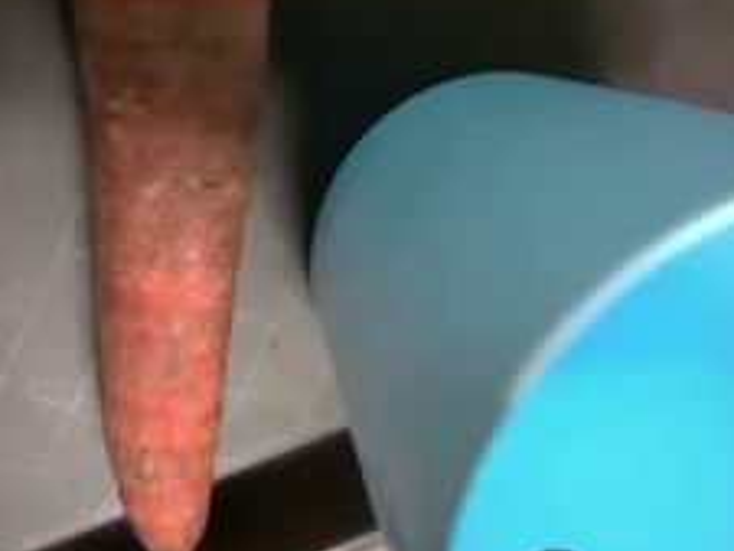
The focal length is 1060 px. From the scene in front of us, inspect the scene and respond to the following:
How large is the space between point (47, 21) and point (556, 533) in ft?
0.332

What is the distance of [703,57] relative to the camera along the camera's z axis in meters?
0.177

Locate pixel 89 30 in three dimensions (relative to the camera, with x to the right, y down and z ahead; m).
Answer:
(-0.035, -0.031, 0.129)

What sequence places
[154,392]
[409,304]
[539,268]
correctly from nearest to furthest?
[539,268] < [409,304] < [154,392]

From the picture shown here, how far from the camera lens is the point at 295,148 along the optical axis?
16.2 centimetres

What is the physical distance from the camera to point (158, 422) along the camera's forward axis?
15.3cm

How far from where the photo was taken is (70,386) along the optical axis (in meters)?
0.166

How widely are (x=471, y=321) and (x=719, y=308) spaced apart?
6.5cm

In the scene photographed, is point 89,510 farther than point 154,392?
Yes

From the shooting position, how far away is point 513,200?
0.367ft

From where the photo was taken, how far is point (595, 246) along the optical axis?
95mm

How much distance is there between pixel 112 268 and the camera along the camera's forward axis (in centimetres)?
14.4

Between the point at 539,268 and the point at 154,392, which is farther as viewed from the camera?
the point at 154,392

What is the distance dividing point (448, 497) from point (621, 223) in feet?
0.093

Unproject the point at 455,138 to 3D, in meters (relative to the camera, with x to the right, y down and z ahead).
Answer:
(0.011, -0.018, 0.138)

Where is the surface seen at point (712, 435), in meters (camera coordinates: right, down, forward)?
(0.049, 0.022, 0.155)

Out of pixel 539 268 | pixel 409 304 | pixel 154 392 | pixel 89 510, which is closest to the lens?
pixel 539 268

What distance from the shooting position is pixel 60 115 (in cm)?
14.9

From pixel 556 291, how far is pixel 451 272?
0.020 metres

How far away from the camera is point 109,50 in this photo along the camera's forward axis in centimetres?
12.8

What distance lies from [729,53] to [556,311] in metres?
0.105

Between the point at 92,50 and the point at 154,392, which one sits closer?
the point at 92,50
